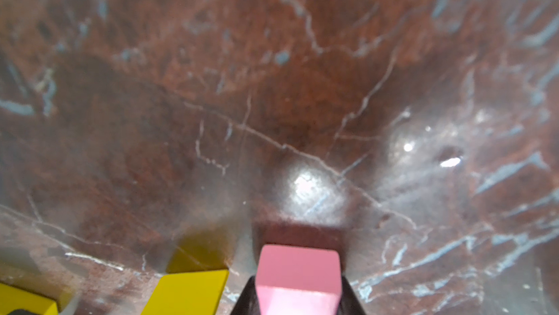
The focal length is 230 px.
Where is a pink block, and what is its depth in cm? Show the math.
Position in the image: (299, 273)
Opposite edges: (258, 297), (338, 304)
Size in pixels = √((338 - 258)² + (304 - 297)²) = 80 px
True size ≈ 2.8 cm
Depth = focal length × true size / size in pixels = 230 × 2.8 / 80 = 8.1 cm
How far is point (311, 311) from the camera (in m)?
0.081
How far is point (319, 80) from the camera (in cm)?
5.1
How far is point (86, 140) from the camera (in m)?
0.068
